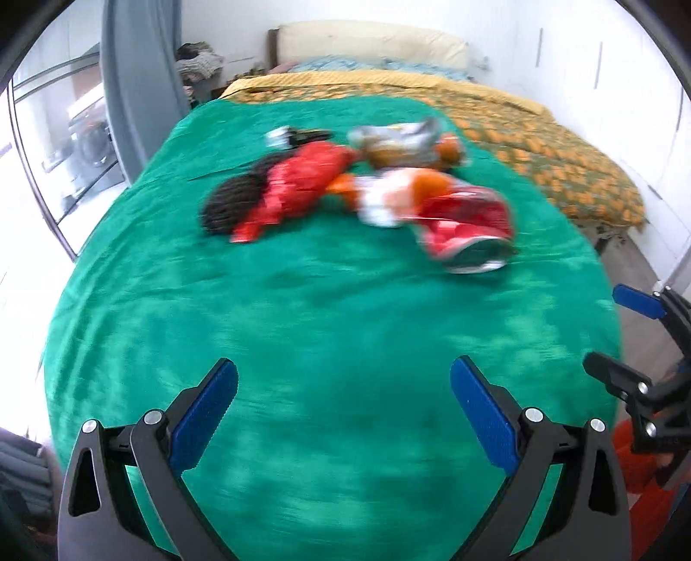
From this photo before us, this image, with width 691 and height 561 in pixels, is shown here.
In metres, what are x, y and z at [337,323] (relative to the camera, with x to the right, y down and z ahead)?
(-0.005, 0.021, 0.163)

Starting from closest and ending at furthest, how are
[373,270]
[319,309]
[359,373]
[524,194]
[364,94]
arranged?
[359,373] → [319,309] → [373,270] → [524,194] → [364,94]

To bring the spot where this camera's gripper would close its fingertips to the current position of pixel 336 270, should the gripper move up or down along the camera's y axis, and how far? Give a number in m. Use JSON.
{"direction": "up", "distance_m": 0.048}

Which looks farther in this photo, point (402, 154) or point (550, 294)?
point (402, 154)

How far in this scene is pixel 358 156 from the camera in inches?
9.43

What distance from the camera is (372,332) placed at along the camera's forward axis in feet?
0.520

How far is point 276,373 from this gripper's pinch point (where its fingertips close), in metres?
0.042

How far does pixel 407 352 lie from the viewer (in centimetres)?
14.9

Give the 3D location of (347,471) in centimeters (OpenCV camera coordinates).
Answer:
(0.1, 8.8, 10.7)

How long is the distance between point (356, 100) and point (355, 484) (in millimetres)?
769

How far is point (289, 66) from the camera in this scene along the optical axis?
4.794 ft

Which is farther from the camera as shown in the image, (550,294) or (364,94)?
(364,94)

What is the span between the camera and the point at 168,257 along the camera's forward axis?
20.4cm

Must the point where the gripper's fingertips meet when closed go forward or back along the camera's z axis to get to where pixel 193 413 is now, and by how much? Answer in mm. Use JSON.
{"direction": "back", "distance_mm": 62}

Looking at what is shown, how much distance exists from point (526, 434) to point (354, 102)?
721mm

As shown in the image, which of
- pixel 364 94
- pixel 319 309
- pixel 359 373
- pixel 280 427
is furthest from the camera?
pixel 364 94

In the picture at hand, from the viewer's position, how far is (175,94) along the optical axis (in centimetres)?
114.2

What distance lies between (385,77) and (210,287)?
1.240m

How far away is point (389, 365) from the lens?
144mm

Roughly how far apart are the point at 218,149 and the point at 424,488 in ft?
1.673

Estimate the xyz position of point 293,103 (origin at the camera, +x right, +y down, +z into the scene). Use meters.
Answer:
(-0.137, -0.488, 0.562)

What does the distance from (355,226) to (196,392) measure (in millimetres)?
184

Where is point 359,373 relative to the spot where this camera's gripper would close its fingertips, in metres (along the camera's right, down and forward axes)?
(0.008, 0.012, 0.011)

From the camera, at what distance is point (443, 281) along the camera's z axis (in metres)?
0.184

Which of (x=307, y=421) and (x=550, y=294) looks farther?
(x=550, y=294)

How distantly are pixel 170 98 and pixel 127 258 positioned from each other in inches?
71.05

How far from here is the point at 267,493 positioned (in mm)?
97
